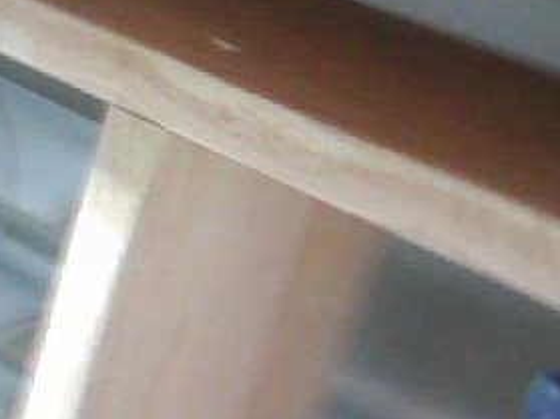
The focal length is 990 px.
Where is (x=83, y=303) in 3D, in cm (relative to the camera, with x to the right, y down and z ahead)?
(-5.1, 2.5, 25.4)

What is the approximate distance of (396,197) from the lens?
0.204 meters

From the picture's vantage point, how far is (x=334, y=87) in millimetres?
242

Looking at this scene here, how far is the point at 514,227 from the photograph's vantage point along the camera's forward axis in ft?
0.636

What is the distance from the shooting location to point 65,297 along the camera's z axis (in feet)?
0.840

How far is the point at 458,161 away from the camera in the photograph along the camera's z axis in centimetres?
20.7

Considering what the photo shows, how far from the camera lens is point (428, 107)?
0.252m

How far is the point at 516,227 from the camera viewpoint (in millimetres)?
194

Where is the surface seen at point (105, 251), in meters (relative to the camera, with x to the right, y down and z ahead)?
(-0.044, 0.011, 0.248)

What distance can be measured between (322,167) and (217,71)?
1.36 inches

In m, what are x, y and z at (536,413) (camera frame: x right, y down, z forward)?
(0.029, 0.023, 0.118)

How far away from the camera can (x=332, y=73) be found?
0.256m

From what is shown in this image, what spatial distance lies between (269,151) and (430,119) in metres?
0.046

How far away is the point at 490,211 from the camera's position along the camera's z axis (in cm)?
19.6
